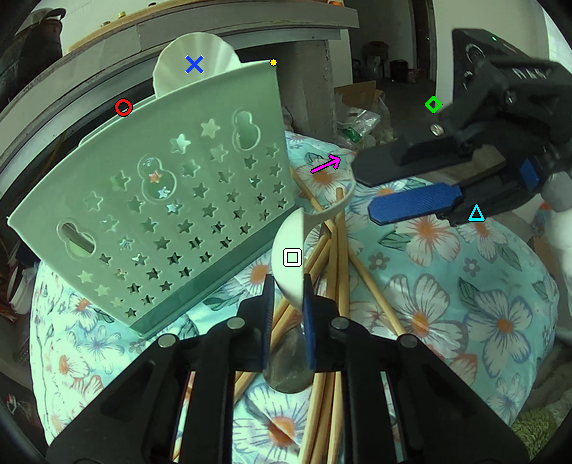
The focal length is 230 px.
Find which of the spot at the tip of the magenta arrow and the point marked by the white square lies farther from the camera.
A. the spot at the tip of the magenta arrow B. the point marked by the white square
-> A. the spot at the tip of the magenta arrow
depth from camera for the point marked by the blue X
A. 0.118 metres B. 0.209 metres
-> A. 0.118 metres
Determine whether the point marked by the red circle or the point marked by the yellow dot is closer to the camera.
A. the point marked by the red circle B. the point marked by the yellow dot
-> B. the point marked by the yellow dot
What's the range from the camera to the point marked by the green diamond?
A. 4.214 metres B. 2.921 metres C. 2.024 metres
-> C. 2.024 metres
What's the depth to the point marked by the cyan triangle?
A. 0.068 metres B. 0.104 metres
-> B. 0.104 metres
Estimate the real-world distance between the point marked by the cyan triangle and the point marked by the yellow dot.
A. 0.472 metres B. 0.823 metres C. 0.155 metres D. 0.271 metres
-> C. 0.155 metres
